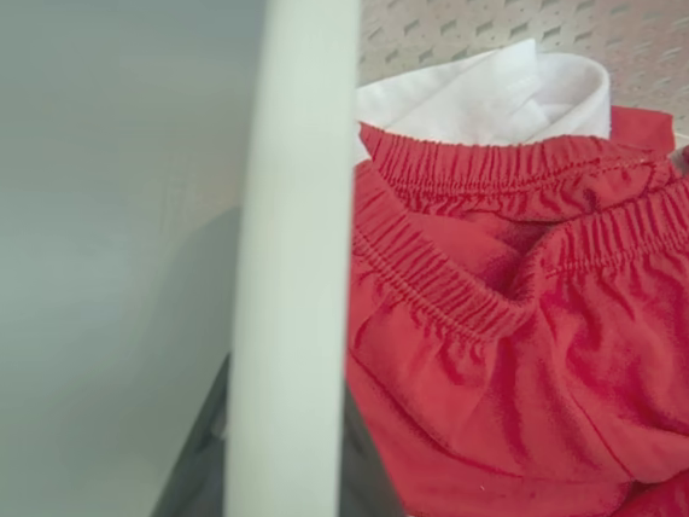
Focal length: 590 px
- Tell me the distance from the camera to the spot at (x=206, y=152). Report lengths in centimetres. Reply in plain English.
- The z-distance from the camera to the spot at (x=206, y=152) is 22.1 cm.
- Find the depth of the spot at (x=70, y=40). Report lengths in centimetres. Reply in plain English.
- The camera is separated from the spot at (x=70, y=40) by 20.8 cm.
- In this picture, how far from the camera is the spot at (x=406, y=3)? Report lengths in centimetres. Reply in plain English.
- The spot at (x=406, y=3) appears at a camera distance of 17.5 cm.
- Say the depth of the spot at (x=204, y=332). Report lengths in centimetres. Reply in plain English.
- The camera depth at the spot at (x=204, y=332) is 21.6 cm.
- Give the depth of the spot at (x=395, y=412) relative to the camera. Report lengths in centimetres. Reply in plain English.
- The camera is separated from the spot at (x=395, y=412) by 18.0 cm.
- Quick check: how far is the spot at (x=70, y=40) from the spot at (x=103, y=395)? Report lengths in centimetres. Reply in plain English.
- The spot at (x=103, y=395) lies at a distance from the spot at (x=70, y=40) of about 12.7 cm.
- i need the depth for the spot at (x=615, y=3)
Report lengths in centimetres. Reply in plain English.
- The z-distance from the camera to the spot at (x=615, y=3) is 19.1 cm.
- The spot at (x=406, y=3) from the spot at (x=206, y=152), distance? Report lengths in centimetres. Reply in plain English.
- A string stretched from the spot at (x=406, y=3) to the spot at (x=206, y=152) would measure 8.7 cm.
